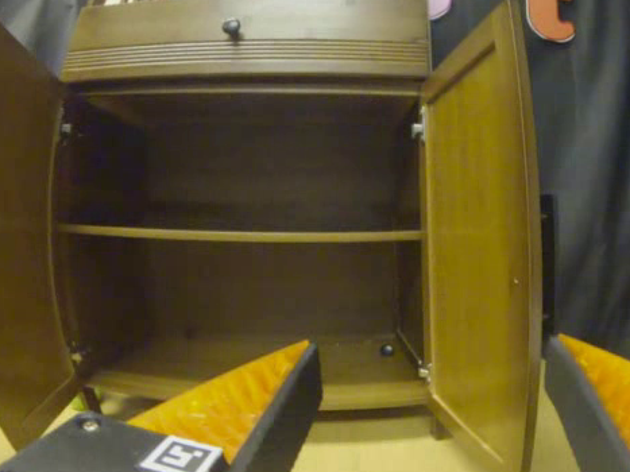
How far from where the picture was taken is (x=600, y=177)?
2.930 ft

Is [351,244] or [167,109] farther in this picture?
[351,244]

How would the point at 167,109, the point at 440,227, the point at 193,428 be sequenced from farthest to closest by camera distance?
1. the point at 167,109
2. the point at 440,227
3. the point at 193,428

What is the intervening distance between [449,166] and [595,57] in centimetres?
88.3

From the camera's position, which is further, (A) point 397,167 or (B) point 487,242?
(A) point 397,167

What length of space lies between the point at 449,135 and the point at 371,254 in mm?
521

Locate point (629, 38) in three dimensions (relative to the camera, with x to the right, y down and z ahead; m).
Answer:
(0.878, -0.629, 0.863)

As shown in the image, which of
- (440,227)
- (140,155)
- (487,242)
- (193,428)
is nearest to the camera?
(193,428)

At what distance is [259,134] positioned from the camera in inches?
35.15

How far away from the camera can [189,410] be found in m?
0.12

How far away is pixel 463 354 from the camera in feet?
1.46

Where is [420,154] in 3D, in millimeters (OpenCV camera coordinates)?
(141, -125, 560)

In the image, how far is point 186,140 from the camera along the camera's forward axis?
0.89 m

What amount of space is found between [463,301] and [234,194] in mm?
602

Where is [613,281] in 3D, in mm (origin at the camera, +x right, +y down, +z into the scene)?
(750, 165, 919)

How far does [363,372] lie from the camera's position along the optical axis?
2.411 feet

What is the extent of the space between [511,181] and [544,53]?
2.999 feet

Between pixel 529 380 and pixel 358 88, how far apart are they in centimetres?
45.7

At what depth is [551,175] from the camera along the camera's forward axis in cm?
94.6

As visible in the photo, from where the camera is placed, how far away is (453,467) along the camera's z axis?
0.52 meters

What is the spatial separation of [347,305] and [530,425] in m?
0.66

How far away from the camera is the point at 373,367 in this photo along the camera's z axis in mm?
758
